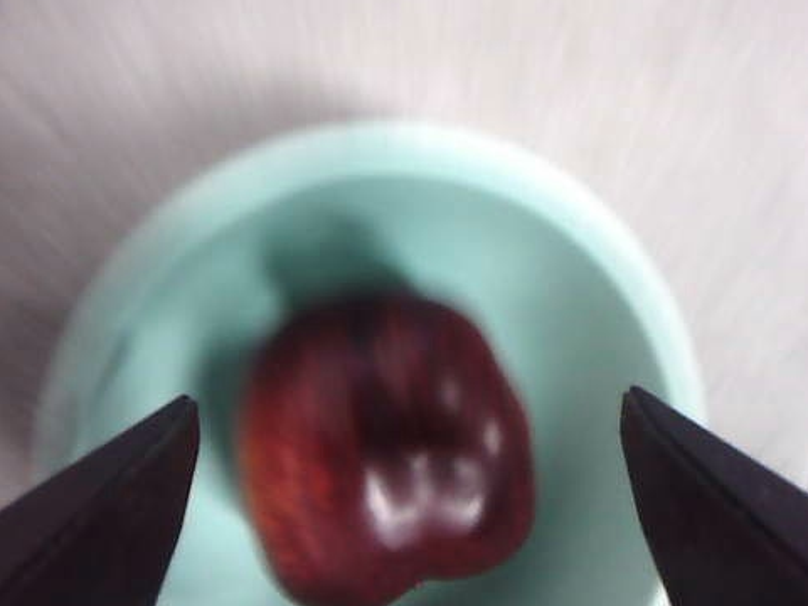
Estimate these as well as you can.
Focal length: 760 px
- fingertip distance (the bowl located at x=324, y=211): 8 centimetres
